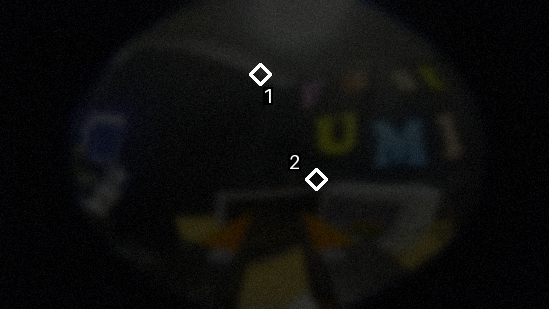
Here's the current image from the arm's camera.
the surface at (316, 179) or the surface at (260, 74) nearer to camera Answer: Pretty sure it's the surface at (316, 179).
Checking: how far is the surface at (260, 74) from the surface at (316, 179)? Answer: roughly 163.9 cm
